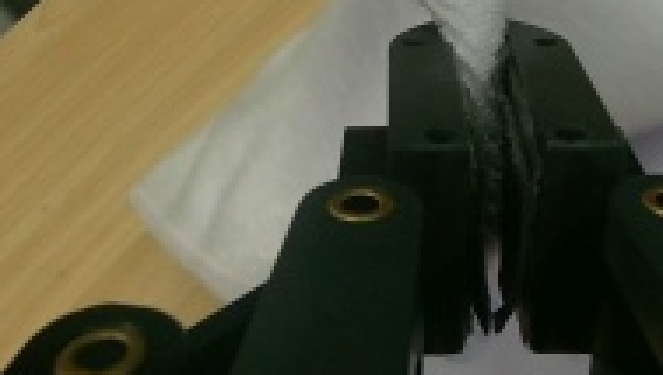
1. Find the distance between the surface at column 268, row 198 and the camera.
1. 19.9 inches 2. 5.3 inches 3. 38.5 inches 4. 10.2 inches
4
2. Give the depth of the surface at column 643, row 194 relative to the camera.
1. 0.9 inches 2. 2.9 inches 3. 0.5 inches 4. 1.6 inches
2
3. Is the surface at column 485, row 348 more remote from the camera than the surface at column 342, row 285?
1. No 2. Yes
2
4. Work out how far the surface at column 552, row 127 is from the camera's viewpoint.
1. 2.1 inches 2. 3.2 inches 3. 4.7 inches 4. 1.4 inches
2
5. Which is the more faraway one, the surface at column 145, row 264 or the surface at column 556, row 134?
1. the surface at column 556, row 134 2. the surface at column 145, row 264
2
